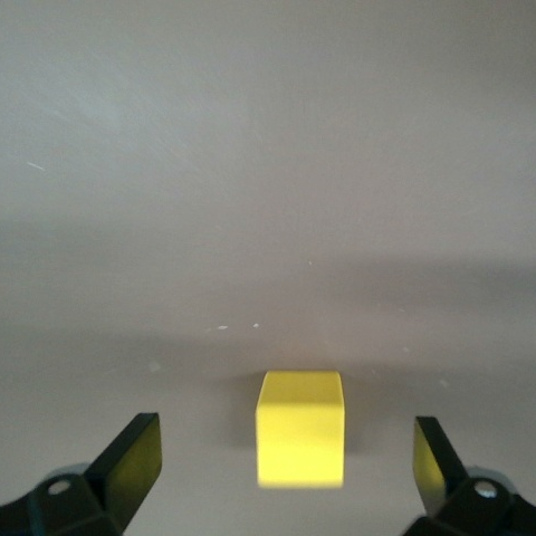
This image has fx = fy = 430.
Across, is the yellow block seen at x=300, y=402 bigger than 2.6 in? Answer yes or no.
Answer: No.
